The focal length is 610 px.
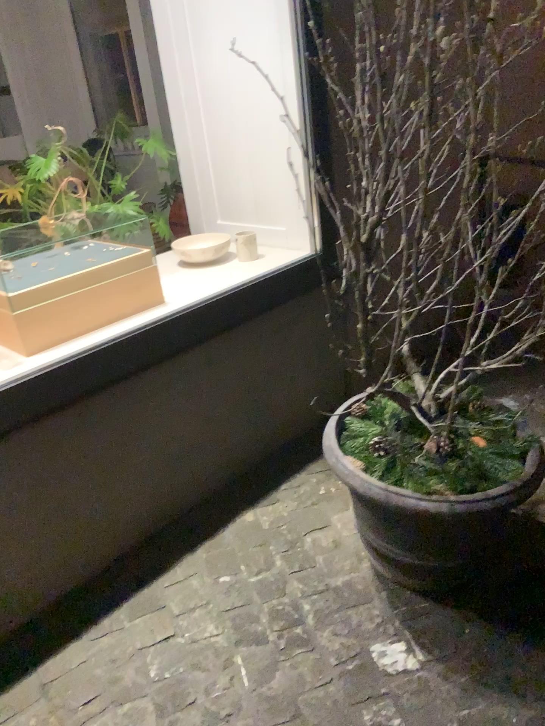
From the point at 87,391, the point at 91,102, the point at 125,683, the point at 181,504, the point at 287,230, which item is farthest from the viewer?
the point at 287,230

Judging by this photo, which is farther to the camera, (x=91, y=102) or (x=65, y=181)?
(x=65, y=181)

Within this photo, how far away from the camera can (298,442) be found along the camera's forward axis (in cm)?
234

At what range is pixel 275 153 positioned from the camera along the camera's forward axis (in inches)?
91.5

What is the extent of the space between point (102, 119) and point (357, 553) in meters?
1.72

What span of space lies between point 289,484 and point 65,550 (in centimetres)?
76

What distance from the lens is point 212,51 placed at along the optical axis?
7.68 ft

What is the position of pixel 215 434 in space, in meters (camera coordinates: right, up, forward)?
(-0.18, -0.26, 2.02)

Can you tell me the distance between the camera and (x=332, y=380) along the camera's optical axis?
2.43m

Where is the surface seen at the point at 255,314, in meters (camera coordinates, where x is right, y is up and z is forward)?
(-0.05, 0.13, 2.03)

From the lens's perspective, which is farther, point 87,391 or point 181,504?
point 181,504

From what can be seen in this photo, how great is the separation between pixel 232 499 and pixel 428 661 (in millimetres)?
810

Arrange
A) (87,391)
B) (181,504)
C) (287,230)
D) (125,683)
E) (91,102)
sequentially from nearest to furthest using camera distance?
(125,683) < (87,391) < (181,504) < (91,102) < (287,230)

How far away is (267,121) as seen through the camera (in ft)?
7.52

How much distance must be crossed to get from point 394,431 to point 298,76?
4.09ft

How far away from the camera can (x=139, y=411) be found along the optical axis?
5.79 ft

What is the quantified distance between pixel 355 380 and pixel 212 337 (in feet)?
2.27

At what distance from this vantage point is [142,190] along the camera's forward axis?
9.66 ft

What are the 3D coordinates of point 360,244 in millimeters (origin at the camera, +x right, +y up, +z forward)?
(246, 307, 1673)

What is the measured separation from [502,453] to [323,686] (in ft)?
2.33

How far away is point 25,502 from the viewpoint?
1556 millimetres

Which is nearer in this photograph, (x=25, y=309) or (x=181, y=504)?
(x=25, y=309)

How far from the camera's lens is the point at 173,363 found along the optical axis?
182cm
